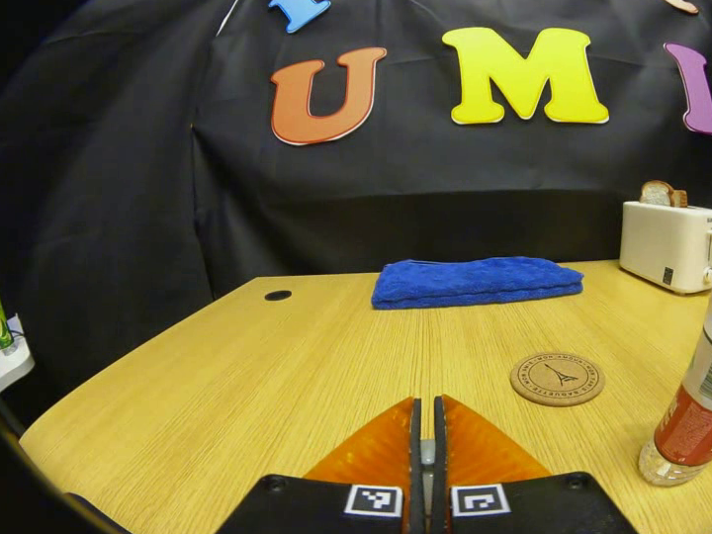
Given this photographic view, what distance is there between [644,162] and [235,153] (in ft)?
3.112

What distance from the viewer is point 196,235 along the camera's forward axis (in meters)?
0.783

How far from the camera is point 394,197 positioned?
24.41 inches

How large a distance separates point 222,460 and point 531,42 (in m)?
0.894

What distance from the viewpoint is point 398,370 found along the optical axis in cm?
29.5

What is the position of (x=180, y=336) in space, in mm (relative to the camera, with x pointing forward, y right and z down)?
(431, -282, 117)

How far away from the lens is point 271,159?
2.301 ft

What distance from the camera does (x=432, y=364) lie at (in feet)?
0.970

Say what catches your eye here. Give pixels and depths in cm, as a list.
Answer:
- white toaster (671, 246): 30.2 cm
- folded blue towel (477, 281): 44.7 cm
- wooden table (247, 376): 31.1 cm
- round cork coaster (557, 379): 21.9 cm

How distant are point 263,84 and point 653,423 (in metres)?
1.012

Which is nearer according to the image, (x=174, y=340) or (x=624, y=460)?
(x=624, y=460)

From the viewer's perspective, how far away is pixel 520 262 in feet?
1.656

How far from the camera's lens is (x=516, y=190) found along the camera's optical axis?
0.534 meters

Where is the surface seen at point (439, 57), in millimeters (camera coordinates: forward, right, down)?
(533, 147, -524)

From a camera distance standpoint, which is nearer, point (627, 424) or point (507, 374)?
point (627, 424)

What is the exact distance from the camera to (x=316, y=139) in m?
0.661

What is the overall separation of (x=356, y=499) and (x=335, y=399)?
20.8 cm

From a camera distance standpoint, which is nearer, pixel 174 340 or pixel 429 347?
pixel 429 347
